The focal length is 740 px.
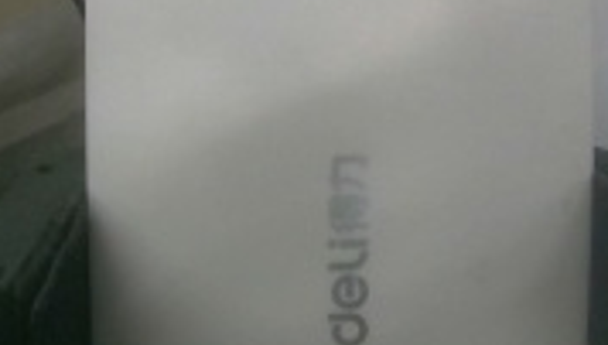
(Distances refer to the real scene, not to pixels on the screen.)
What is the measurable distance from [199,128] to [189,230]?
0.012 m

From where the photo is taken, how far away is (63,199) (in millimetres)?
85

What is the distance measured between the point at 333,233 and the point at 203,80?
2.4 cm

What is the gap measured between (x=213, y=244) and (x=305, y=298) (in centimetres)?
1.3

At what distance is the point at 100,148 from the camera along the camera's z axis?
0.087 meters

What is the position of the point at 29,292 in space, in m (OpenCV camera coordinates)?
(-0.026, 0.011, 0.070)

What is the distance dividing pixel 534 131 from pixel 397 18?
0.022 meters

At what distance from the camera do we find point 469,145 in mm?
91

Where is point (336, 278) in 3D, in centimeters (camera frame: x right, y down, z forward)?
(0.4, 1.3, 8.9)

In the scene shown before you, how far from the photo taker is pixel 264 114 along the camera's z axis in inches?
3.46

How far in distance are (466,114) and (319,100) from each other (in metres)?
0.018

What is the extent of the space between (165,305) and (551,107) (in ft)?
0.173

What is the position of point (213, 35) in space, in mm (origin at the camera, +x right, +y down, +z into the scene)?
(-11, -16, 88)

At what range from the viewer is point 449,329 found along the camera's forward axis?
0.091 m

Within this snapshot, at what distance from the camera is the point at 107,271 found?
0.088 meters

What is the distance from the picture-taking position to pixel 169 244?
0.287 feet

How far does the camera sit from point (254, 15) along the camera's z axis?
0.290ft

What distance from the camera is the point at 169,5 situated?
8.8cm
